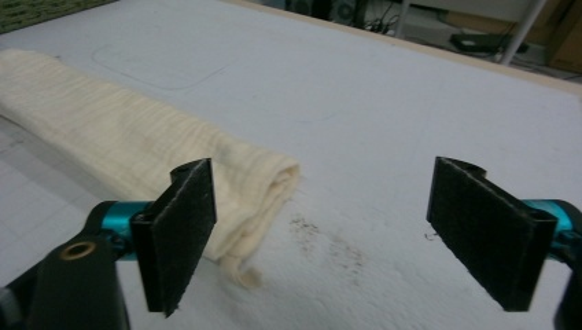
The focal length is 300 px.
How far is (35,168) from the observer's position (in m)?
0.206

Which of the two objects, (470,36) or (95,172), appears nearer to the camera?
(95,172)

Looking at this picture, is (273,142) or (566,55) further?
(566,55)

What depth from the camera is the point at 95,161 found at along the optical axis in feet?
0.640

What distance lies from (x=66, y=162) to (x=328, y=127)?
197 mm

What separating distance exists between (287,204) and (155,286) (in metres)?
0.128

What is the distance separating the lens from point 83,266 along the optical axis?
5.5 cm

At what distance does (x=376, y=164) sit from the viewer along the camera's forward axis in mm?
220

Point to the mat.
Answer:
[209, 161]

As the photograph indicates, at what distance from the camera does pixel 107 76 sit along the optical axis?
29.5 cm

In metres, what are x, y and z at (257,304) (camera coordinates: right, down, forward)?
(-0.017, 0.069, 0.147)

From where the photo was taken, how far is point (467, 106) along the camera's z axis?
0.912ft

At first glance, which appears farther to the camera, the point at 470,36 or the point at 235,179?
the point at 470,36

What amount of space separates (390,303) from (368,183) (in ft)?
0.262

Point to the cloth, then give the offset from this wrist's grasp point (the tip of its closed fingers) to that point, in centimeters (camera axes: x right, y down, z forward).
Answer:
(227, 186), offset (-4.7, 0.6, 6.5)

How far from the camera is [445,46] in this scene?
1.924 meters

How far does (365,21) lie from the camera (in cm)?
193.2

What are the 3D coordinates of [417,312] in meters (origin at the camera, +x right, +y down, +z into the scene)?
(0.063, 0.074, 0.147)

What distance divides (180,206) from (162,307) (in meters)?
0.024
